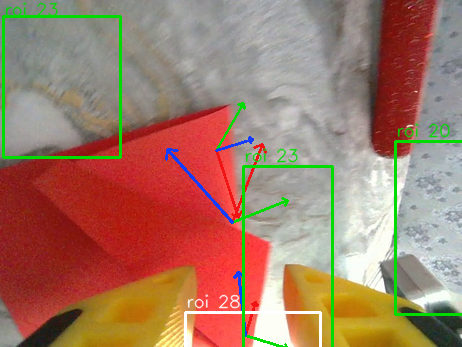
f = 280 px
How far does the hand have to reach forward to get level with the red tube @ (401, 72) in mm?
193 mm
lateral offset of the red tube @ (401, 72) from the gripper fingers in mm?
142 mm to the right
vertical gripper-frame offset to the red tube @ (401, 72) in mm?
46 mm up
